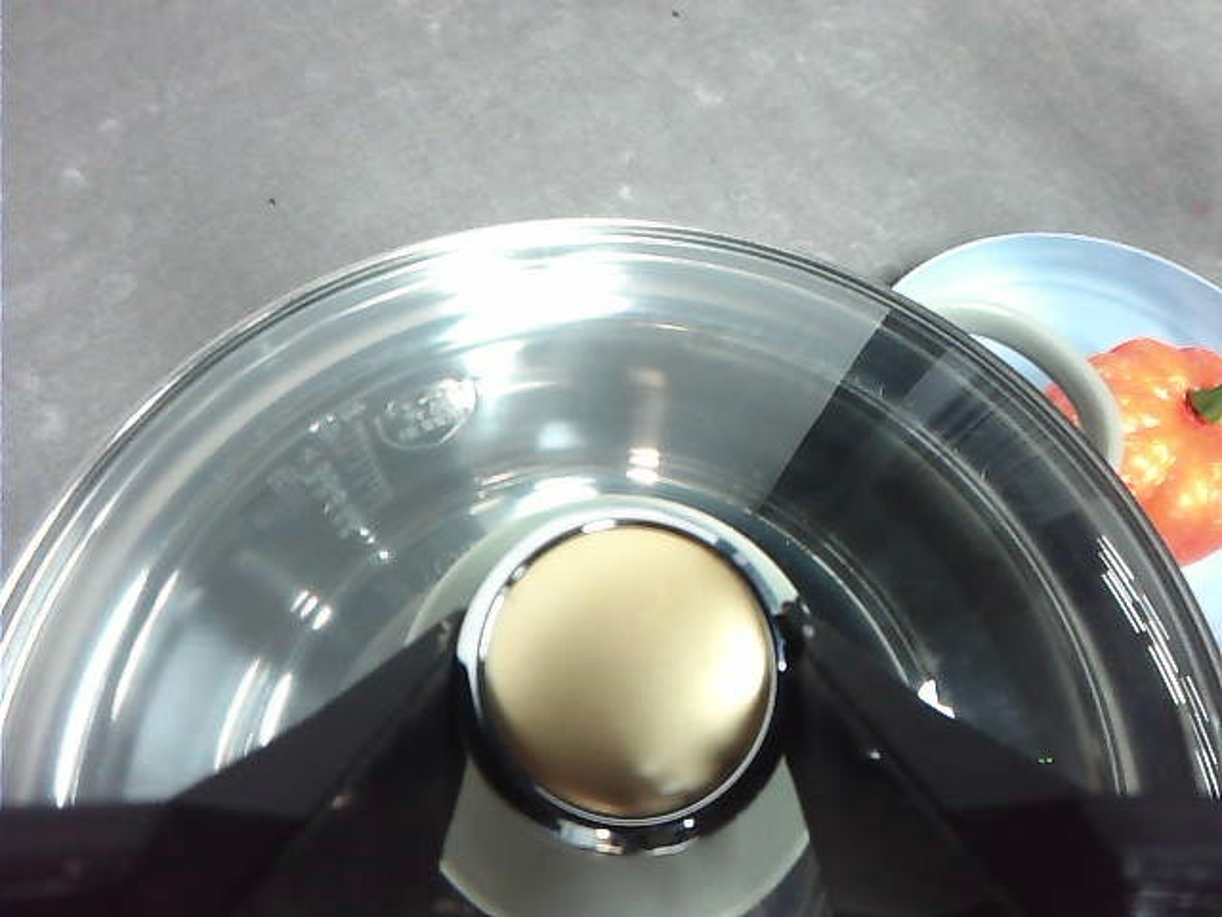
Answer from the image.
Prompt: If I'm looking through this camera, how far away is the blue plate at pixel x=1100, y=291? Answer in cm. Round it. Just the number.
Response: 38

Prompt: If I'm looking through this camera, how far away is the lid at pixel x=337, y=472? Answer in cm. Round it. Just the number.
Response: 21

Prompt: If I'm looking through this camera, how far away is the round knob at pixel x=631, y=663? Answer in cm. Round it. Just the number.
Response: 11

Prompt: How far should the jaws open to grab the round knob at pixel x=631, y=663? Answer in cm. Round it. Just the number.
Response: 4

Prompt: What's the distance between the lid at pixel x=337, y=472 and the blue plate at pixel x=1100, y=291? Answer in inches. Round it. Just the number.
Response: 13

